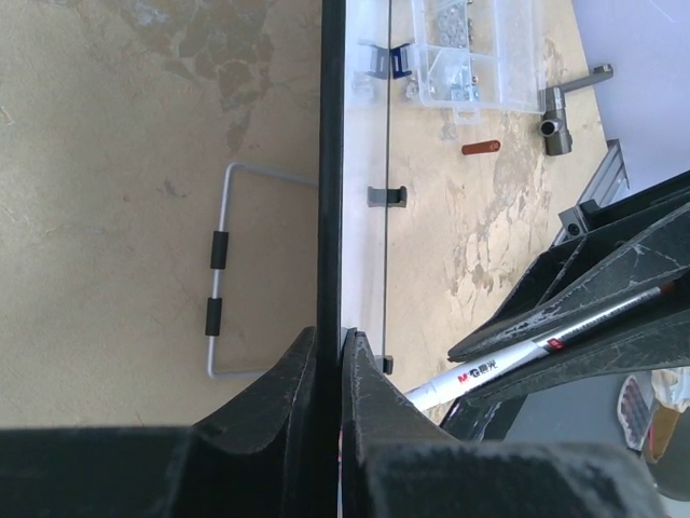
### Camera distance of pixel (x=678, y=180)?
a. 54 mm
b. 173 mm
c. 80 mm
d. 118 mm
b.

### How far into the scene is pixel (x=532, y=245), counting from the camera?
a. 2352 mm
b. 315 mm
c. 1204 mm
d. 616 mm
d.

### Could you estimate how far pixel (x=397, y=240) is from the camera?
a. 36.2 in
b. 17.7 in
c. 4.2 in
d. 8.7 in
b.

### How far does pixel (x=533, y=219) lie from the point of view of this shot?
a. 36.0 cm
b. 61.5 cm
b.

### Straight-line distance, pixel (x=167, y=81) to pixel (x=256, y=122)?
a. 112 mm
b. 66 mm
b.

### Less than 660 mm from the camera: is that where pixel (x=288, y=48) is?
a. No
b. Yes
b.

